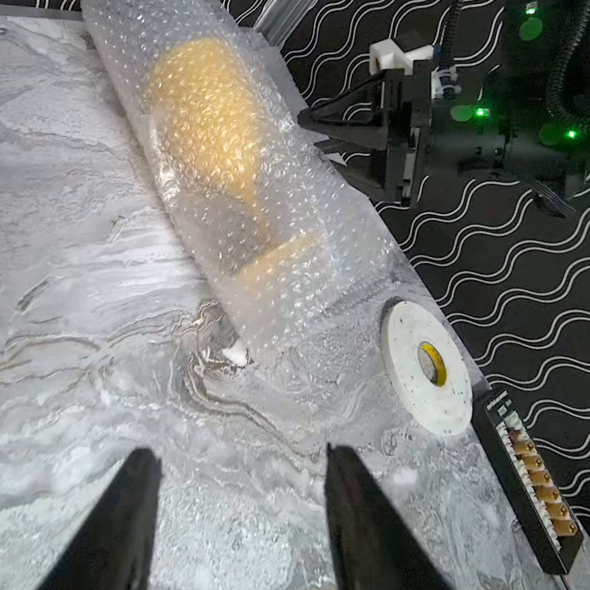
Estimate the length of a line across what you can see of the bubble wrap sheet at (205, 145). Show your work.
Physical size ≈ 12.6 cm
Edges: (154, 178), (282, 98)
Apparent size = √((282 − 154)² + (178 − 98)²) = 151 px
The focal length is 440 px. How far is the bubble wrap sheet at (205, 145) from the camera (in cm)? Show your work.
Depth = focal length × physical size ÷ apparent size = 440 × 12.6 ÷ 151 = 36.7 cm
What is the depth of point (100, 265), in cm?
29.2
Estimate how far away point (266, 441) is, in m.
0.305
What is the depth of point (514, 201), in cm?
49.6
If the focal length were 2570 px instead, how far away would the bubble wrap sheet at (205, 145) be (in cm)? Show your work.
Depth = focal length × physical size ÷ apparent size = 2570 × 12.6 ÷ 151 = 214.5 cm
